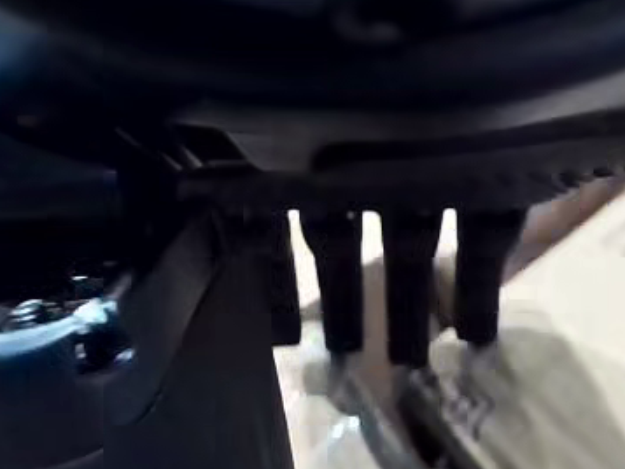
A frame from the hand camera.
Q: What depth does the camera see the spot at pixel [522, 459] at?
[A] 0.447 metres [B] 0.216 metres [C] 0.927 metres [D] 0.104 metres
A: D
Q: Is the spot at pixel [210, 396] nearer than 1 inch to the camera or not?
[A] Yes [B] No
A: B
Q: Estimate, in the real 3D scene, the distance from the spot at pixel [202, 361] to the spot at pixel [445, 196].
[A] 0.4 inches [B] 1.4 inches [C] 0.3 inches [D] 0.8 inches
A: B
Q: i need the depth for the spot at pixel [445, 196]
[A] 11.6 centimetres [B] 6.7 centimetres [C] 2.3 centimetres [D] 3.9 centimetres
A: B
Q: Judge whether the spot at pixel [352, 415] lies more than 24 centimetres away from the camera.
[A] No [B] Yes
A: A
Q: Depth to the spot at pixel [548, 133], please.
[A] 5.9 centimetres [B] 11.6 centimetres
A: A
